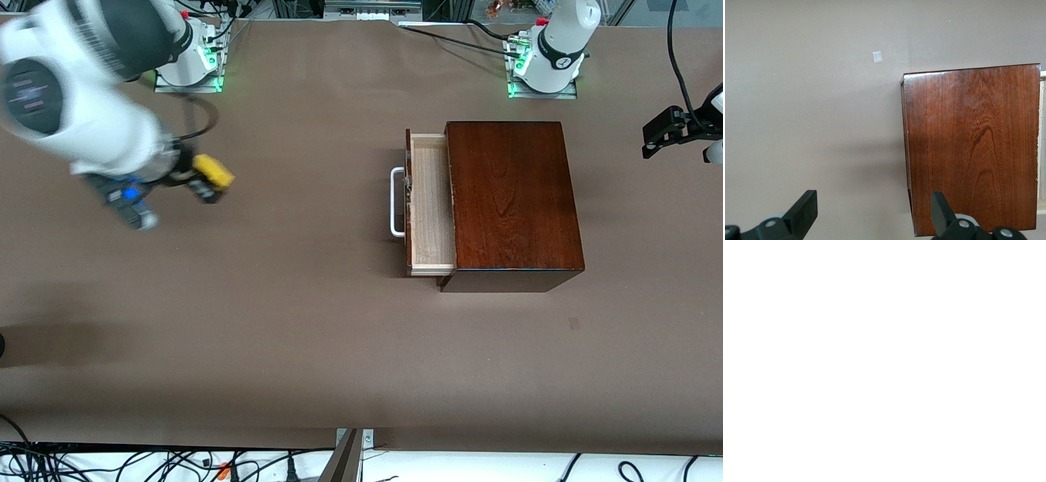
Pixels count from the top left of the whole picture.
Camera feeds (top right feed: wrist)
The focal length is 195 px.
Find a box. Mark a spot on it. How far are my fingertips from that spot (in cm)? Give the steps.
Where the fingertips would meet: at (875, 195), depth ~ 16.4 cm
Box: at (973, 145), depth ~ 38.0 cm
Forward = object depth - fingertip depth = 38.0 - 16.4 = 21.6 cm
Right of the fingertips ~ 17.9 cm
Down from the fingertips ~ -1.7 cm
Total distance = sqrt(forward**2 + right**2 + down**2) = sqrt(21.6**2 + 17.9**2 + (-1.7)**2) = 28.1 cm
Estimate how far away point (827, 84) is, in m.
0.578
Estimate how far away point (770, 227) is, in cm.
10.5
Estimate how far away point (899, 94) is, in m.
0.578
